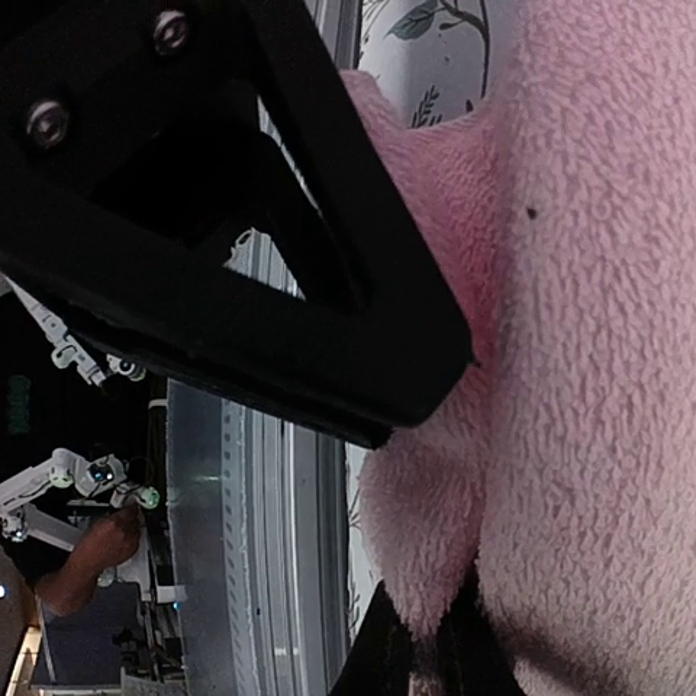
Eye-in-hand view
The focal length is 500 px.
(1) what's the in-plane offset to the plain pink terry towel seen at 651,224 from the tool tip's line
Tell me briefly.
Solution: 0.031 meters right and 0.076 meters up in the gripper's frame.
